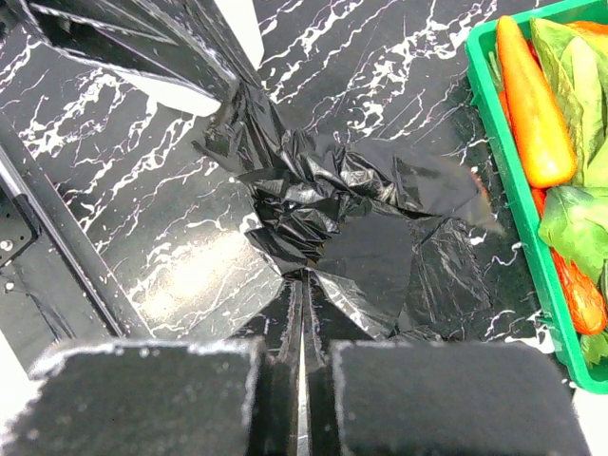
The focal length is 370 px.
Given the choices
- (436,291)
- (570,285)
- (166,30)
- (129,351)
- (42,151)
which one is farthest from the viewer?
(42,151)

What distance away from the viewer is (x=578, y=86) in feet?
1.138

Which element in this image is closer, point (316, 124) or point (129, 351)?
point (129, 351)

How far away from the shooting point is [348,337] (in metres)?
0.083

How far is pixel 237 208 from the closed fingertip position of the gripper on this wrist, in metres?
0.326

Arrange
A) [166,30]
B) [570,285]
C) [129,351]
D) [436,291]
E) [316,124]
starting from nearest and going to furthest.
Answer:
[129,351]
[166,30]
[570,285]
[436,291]
[316,124]

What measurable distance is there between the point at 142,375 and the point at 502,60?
44.2 centimetres

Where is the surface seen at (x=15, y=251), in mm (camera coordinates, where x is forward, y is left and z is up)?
(487, 387, -25)

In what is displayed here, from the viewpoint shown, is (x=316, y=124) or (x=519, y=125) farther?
(x=316, y=124)

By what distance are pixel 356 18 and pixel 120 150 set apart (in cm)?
35.5

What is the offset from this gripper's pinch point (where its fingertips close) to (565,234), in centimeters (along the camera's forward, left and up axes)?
(19.8, -24.5, 1.7)

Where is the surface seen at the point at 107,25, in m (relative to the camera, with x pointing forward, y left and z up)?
(0.130, 0.071, 0.073)

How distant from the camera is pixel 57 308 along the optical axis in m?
0.475

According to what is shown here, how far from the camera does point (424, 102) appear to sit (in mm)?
444

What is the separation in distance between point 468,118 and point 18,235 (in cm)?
59.3

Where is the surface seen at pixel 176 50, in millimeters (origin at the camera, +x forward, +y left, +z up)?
(135, 48, 66)

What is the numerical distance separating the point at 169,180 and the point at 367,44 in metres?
0.305

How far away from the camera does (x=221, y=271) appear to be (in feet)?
1.483

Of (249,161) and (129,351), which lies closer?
(129,351)

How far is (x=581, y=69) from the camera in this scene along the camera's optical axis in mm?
344

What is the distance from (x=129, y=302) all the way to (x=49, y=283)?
0.116 metres

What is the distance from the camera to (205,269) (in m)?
0.455

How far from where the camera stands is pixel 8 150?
52.4 cm

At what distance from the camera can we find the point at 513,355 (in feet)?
0.114

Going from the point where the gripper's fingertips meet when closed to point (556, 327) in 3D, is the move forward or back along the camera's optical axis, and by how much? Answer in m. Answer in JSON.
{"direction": "forward", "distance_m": 0.191}

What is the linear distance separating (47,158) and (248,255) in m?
0.325

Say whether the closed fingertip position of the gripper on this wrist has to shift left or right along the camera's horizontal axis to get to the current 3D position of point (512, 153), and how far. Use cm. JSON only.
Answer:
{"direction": "right", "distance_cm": 20.1}
